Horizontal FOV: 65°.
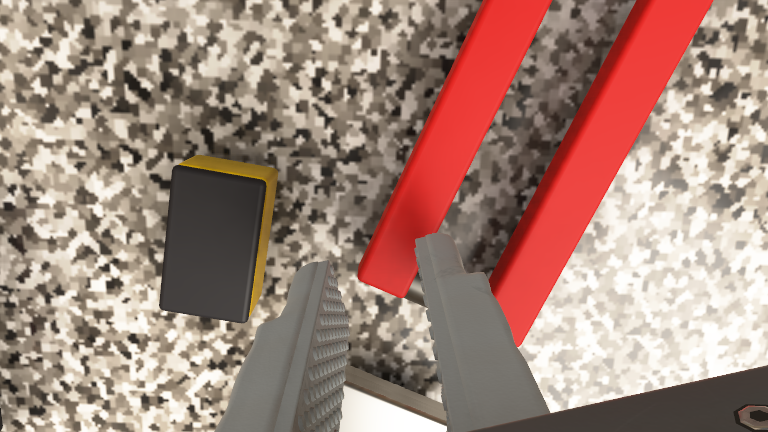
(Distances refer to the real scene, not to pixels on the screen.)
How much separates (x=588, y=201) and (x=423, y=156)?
55 millimetres

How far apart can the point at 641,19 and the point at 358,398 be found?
0.15m

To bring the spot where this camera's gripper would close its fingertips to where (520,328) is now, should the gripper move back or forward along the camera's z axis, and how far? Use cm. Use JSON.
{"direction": "forward", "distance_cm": 1.9}

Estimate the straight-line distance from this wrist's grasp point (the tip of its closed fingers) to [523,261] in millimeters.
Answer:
49

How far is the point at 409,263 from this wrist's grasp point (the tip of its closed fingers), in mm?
17

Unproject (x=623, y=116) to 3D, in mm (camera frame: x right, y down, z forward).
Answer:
(75, -31, 186)

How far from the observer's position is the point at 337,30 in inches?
7.94

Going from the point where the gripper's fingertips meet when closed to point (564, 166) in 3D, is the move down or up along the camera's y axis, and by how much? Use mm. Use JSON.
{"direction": "up", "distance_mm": 37}

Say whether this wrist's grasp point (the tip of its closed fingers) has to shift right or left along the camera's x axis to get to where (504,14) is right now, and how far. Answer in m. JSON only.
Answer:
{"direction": "right", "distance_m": 0.037}

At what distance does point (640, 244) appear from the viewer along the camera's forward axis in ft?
0.72

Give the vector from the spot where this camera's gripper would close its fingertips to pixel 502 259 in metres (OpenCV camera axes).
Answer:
(0.042, -0.006, 0.022)

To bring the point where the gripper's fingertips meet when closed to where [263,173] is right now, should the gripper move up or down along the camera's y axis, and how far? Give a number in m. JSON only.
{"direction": "up", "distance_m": 0.035}

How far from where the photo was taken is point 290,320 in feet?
0.47

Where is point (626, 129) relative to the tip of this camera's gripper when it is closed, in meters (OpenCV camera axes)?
(0.077, -0.048, 0.003)

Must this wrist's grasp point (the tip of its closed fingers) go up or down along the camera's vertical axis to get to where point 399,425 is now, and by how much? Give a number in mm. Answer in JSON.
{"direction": "down", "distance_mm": 53}

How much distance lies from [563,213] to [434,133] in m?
0.05

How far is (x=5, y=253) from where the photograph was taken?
0.22 m

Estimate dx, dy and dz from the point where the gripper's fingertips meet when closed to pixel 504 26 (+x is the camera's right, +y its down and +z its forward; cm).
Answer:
(3.7, -7.8, -0.5)

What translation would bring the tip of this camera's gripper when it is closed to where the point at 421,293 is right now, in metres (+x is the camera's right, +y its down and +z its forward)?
(0.014, 0.006, 0.022)

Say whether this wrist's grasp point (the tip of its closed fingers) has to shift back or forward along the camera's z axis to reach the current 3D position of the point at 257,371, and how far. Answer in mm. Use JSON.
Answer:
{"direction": "back", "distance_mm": 62}
